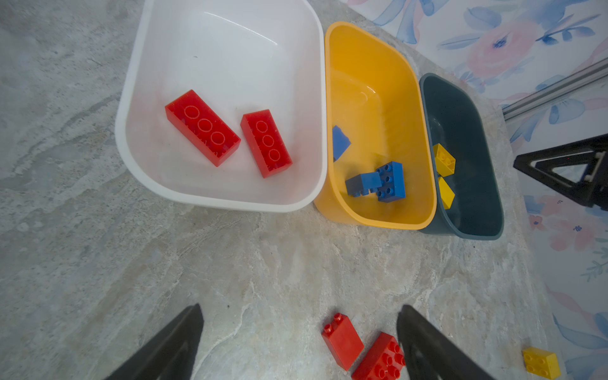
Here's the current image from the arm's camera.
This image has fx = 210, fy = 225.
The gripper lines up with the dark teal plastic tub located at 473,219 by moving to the right.
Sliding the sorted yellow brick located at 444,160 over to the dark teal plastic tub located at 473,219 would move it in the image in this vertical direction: down.
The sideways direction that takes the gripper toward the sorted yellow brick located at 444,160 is right.
